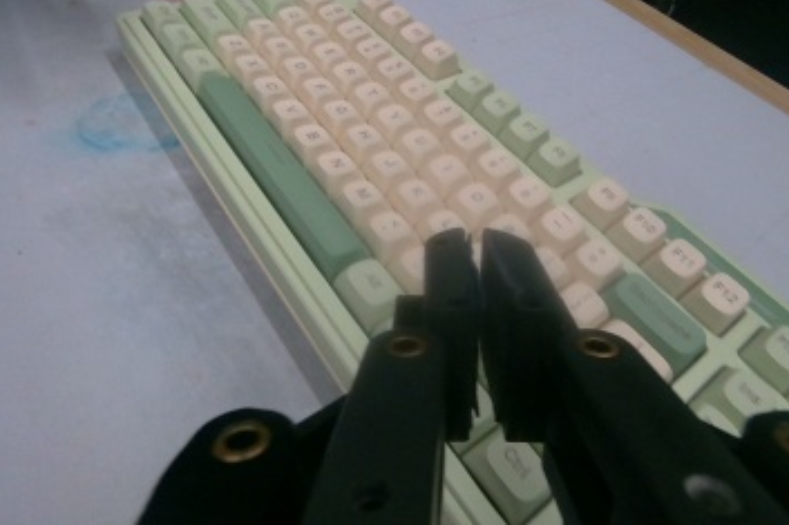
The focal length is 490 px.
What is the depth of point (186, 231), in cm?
19.4
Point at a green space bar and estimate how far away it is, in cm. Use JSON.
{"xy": [336, 249], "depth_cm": 16.7}
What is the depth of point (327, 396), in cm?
16.3
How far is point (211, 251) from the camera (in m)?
0.190
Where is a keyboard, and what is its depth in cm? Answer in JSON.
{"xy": [365, 146], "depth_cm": 20.0}
